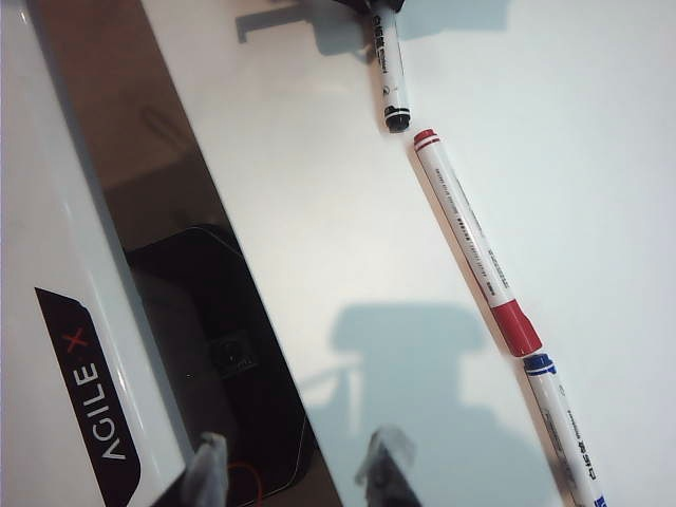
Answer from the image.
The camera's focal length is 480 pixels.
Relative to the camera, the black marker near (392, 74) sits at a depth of 30 cm.
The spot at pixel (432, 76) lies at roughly 31 cm from the camera.
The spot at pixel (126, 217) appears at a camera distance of 116 cm.
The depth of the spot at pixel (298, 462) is 90 cm.
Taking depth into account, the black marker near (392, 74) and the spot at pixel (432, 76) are 3 cm apart.
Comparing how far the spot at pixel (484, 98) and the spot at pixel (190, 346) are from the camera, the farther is the spot at pixel (190, 346).
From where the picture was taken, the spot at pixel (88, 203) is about 32 cm away.
